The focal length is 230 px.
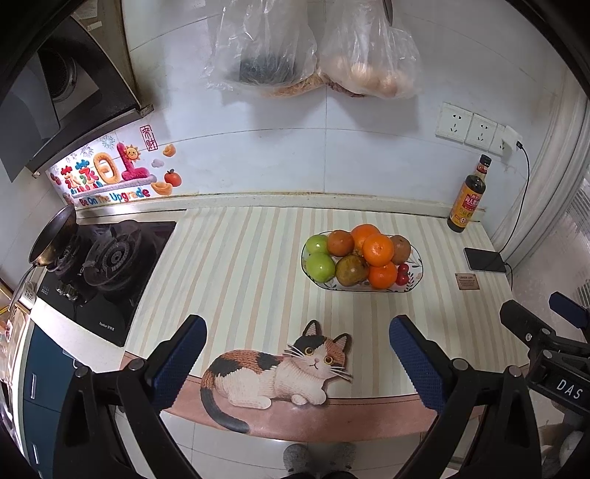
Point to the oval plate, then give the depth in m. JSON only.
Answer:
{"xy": [416, 258], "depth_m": 0.476}

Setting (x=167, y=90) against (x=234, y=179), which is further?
(x=234, y=179)

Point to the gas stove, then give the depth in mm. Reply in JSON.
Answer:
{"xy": [106, 265], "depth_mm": 498}

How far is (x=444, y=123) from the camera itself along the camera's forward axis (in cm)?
37.9

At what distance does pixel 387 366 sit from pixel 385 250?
22.1 cm

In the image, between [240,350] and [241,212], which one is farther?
[241,212]

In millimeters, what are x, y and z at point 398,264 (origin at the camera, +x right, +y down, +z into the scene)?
(227, 32, 468)

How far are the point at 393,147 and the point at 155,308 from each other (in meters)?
0.68

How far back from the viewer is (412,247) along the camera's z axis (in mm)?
491

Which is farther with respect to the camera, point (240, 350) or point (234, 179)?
point (234, 179)

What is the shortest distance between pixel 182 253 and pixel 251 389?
0.39 m

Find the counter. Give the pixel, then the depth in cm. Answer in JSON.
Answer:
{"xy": [258, 258], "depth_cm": 52.7}

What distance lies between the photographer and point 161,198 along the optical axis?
2.109 ft

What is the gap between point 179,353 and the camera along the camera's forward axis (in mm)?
83

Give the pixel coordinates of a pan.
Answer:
[51,235]

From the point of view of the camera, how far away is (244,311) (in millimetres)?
443

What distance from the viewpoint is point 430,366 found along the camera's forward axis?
7.0cm

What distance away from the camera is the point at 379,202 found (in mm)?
590

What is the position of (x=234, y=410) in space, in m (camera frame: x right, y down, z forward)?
(-0.111, 0.283, 0.317)

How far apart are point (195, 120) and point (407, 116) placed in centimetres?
49.4

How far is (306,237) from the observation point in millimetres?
561
